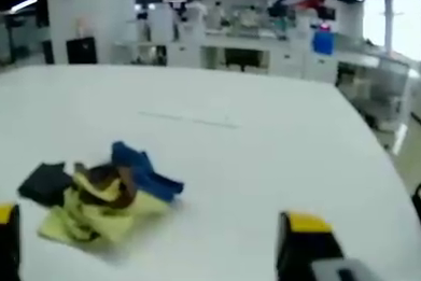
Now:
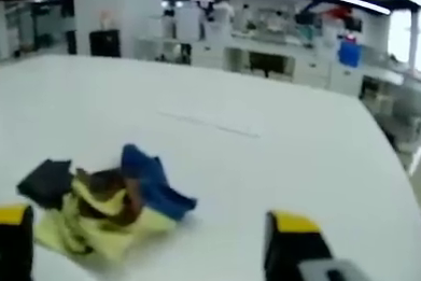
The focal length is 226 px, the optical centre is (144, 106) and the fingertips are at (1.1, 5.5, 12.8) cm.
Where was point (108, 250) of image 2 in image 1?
[111, 232]
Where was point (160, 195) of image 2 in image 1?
[151, 180]
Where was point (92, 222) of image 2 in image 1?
[94, 208]
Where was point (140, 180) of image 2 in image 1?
[132, 168]
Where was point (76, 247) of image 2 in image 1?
[82, 235]
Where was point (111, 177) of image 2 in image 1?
[105, 170]
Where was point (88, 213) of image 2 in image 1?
[91, 201]
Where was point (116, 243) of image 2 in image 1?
[118, 226]
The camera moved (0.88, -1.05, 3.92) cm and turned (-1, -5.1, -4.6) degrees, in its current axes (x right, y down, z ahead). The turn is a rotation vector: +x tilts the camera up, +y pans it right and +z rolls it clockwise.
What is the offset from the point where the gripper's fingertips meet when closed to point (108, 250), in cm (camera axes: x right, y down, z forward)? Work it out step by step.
Same point in image 1: (111, 232)
Lens distortion: too large to triangulate
Estimated depth ≈ 20.6 cm
Right of the camera ≈ -3.9 cm
Down from the camera ≈ 15.5 cm
From the fingertips = (right, down, depth) - fingertips = (-3.9, 15.5, 20.6) - (1.1, 5.5, 12.8) = (-5.0, 10.0, 7.8) cm
Is that point where the fingertips would close? no
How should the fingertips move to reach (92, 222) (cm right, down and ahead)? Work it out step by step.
Same point in image 1: (94, 208)
Lens distortion: too large to triangulate
Estimated depth ≈ 22.1 cm
Right of the camera ≈ -5.8 cm
Down from the camera ≈ 12.7 cm
From the fingertips = (right, down, depth) - fingertips = (-5.8, 12.7, 22.1) - (1.1, 5.5, 12.8) = (-6.9, 7.2, 9.3) cm
Is that point where the fingertips would close? no
